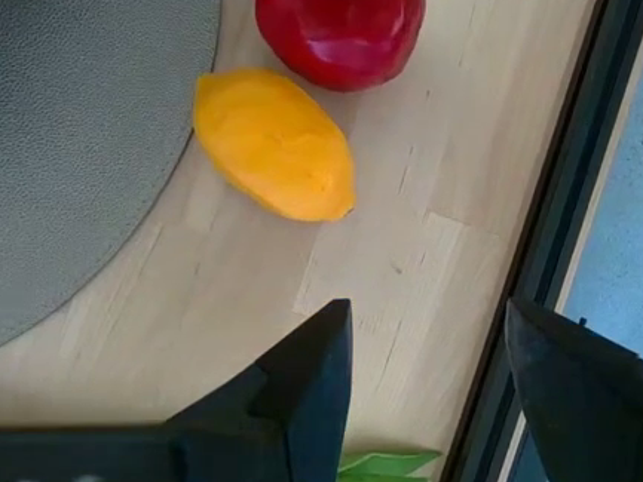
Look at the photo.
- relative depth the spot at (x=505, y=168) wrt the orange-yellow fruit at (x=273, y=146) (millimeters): 49
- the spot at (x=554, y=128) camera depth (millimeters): 240
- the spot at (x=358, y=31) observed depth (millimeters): 184
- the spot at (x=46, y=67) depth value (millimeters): 220
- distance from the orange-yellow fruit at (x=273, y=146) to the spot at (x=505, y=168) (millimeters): 123
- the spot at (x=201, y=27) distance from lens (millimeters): 225
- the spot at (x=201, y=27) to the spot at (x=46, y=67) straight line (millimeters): 67
